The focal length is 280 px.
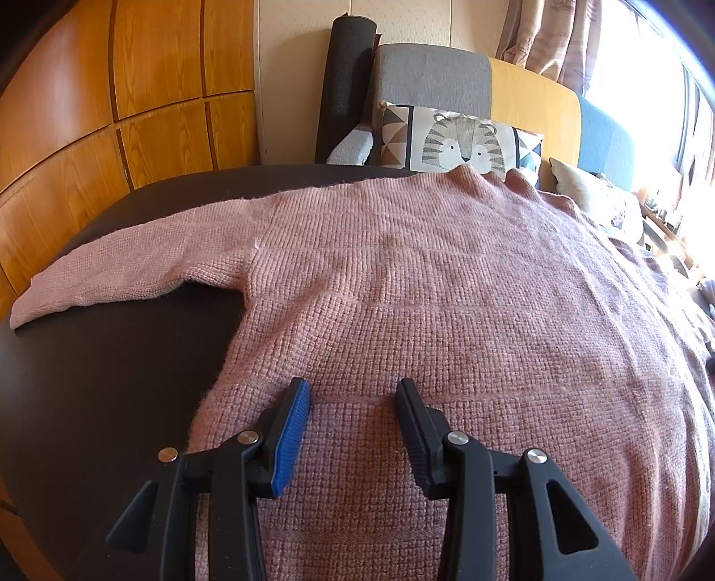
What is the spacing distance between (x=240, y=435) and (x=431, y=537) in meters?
0.077

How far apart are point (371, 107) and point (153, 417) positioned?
3.127ft

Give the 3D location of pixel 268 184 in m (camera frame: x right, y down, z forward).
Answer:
(-0.101, -0.158, 0.305)

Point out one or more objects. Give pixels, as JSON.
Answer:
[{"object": "window", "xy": [688, 112]}]

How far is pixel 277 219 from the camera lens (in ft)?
0.742

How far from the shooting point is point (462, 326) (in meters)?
0.144

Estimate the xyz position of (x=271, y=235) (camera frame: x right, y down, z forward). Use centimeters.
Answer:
(-6.3, -6.1, 20.7)

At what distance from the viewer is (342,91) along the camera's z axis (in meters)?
0.695

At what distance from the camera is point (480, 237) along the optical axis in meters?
0.211

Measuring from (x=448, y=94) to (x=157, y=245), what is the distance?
87.8 centimetres

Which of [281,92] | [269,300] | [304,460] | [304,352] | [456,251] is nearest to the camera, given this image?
[304,460]

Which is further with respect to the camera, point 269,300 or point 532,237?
point 532,237

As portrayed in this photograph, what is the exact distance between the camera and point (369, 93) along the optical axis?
0.689 metres

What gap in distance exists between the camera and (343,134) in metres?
0.790

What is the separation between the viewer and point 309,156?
1026 millimetres

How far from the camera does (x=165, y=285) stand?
6.53 inches

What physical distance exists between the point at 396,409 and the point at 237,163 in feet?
3.622

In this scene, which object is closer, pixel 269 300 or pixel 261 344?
pixel 261 344
